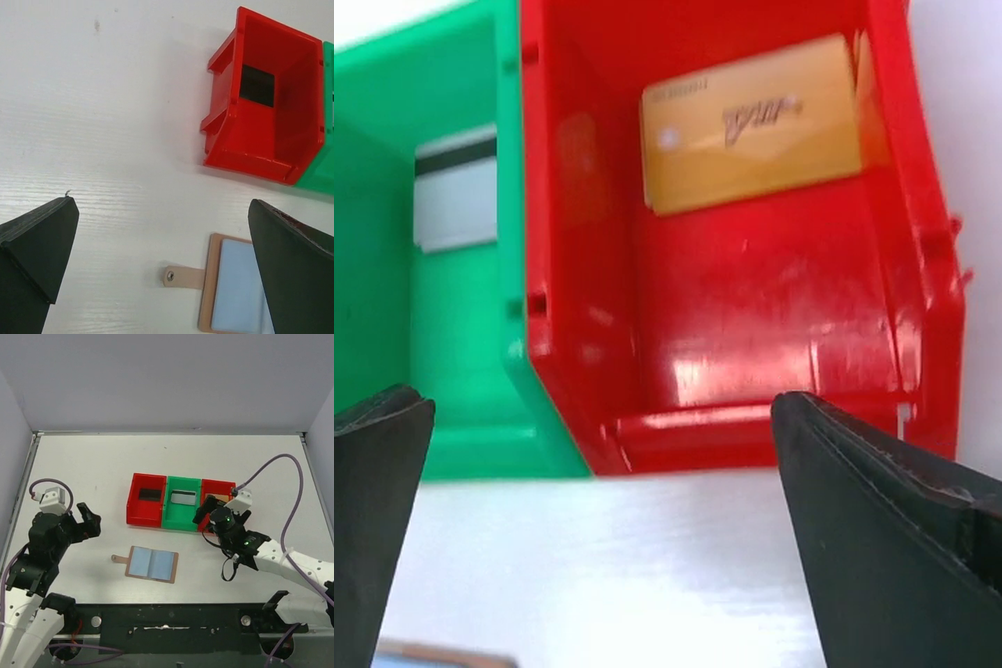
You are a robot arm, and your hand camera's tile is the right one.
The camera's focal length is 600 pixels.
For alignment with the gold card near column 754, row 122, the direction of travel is right.
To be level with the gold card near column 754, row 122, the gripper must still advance 6 in.
